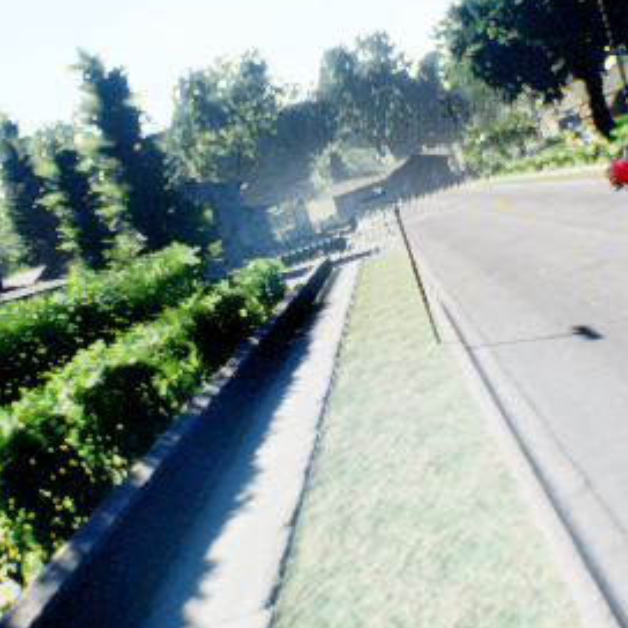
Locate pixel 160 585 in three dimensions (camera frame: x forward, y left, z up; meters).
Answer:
(6.39, 1.29, -2.30)

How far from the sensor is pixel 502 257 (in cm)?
1924

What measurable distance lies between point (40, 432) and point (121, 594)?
1992 mm

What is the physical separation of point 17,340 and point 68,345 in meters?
1.09

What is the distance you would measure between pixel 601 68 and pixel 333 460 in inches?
2003

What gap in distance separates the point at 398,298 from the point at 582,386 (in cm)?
994

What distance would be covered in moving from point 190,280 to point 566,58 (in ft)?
138

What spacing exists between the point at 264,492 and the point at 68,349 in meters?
10.5

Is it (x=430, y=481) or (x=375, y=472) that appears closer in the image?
(x=430, y=481)

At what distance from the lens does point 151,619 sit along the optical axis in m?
5.82

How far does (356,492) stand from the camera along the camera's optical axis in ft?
22.4

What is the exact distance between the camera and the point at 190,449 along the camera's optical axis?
863cm

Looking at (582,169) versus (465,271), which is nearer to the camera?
(465,271)

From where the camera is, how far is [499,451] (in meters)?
6.59

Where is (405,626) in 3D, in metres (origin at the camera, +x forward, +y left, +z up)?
(4.50, -0.57, -1.90)

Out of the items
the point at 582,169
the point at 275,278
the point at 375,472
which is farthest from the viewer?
the point at 582,169

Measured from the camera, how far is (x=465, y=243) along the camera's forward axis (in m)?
25.7

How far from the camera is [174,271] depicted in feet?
55.1

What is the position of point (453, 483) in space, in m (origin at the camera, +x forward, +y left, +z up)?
(6.26, -1.21, -1.44)

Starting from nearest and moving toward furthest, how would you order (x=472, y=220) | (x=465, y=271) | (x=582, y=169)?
(x=465, y=271), (x=472, y=220), (x=582, y=169)

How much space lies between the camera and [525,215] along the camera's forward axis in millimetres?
28073

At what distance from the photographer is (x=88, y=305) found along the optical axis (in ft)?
55.5

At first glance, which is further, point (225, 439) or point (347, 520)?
point (225, 439)
